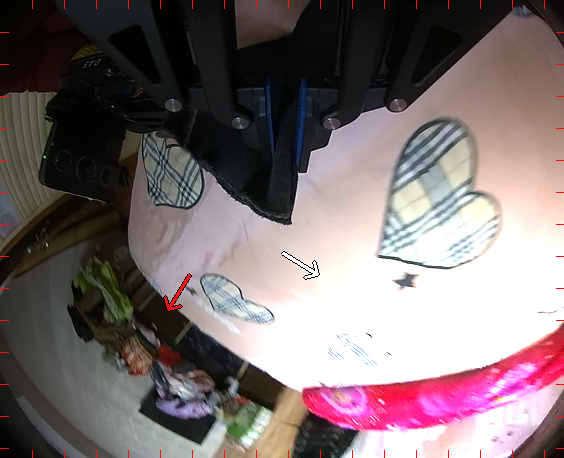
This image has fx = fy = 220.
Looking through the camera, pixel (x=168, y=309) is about 162 centimeters away.
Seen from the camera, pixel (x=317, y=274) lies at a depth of 38 centimeters.
